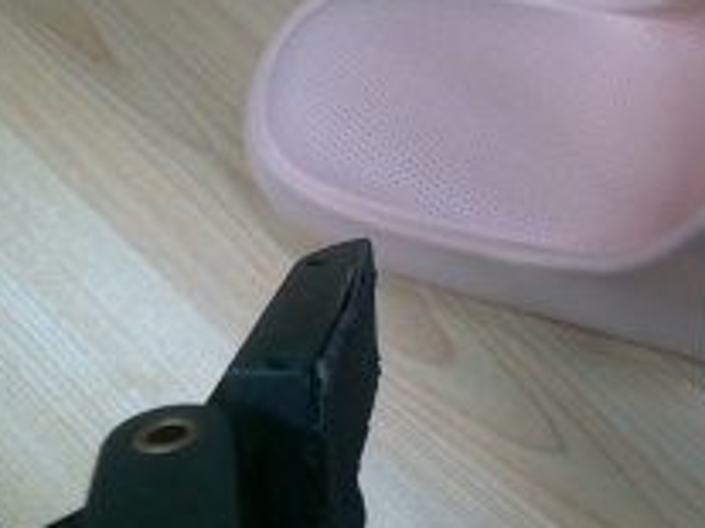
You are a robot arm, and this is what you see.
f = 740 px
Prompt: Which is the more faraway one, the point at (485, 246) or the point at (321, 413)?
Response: the point at (485, 246)

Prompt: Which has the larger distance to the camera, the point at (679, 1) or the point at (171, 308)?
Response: the point at (171, 308)

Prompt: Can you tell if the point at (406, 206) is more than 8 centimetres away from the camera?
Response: yes

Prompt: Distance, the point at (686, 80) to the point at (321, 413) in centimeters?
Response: 15.4 centimetres

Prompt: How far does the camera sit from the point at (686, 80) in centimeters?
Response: 18.2 centimetres

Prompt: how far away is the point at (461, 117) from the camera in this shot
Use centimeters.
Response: 19.5 centimetres

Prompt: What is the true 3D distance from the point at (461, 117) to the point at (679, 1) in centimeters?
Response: 6.4 centimetres

